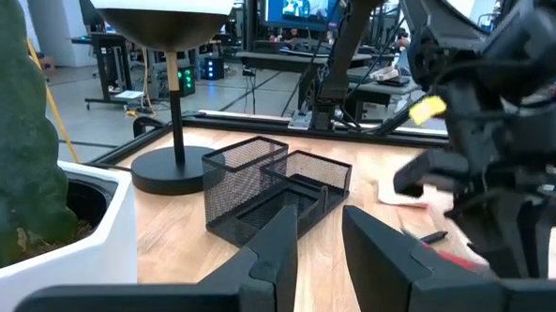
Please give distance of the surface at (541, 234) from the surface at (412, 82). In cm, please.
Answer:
~105.1 cm.
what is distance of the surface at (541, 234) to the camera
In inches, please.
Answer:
~8.9 in.
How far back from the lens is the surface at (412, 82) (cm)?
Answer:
~116.7 cm.
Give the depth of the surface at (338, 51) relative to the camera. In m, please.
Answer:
~0.616 m.
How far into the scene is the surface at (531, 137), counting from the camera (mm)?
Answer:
~223 mm.
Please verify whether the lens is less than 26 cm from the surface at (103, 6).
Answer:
No.
